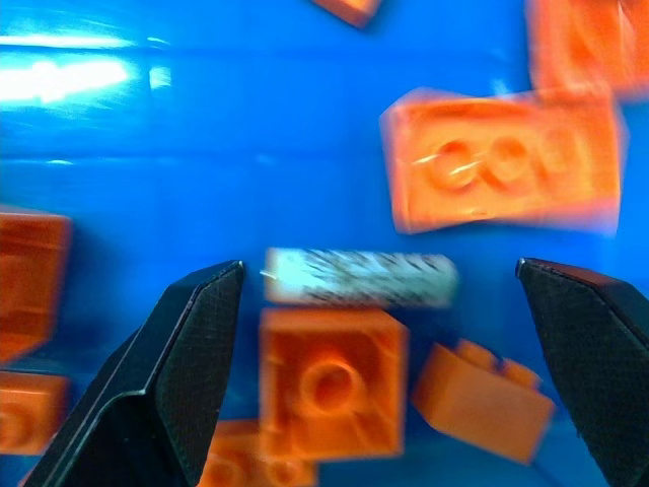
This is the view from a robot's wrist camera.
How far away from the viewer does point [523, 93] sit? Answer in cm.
10.8 cm
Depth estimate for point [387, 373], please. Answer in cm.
9.8 cm
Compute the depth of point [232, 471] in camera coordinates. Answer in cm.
9.8 cm
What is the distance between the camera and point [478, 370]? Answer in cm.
10.2 cm
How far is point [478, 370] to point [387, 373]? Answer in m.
0.024 m
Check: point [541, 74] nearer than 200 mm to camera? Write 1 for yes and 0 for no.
1
